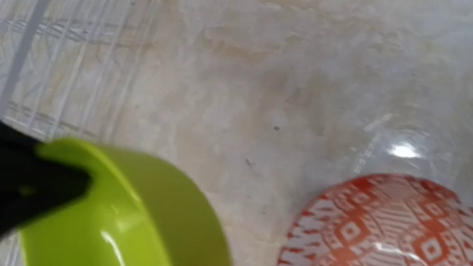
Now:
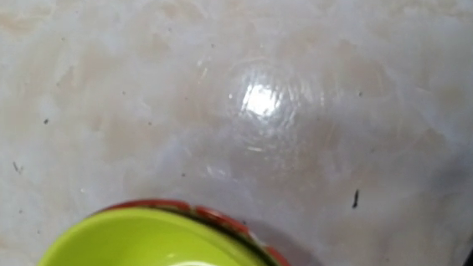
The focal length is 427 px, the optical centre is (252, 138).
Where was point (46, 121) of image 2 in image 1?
[276, 128]
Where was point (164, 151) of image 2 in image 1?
[374, 152]
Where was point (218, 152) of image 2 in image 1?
[417, 153]
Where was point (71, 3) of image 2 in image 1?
[298, 41]
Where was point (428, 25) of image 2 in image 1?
out of view
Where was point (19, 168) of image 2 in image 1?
[251, 163]
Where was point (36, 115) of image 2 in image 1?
[267, 124]
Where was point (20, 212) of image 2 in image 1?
[249, 197]
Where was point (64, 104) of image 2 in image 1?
[292, 116]
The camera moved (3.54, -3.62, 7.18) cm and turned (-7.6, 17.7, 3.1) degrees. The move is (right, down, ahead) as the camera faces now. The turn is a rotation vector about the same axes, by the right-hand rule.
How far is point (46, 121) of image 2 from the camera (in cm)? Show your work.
In image 1: (276, 128)
Lens distortion: too large to triangulate
Depth ≈ 22.0 cm
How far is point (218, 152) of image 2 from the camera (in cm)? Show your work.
In image 1: (417, 153)
Lens distortion: too large to triangulate
Depth ≈ 20.1 cm
